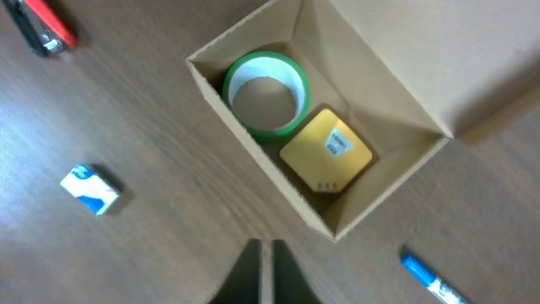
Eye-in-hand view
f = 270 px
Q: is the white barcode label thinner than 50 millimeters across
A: Yes.
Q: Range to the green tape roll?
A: Somewhere near 299 millimeters.
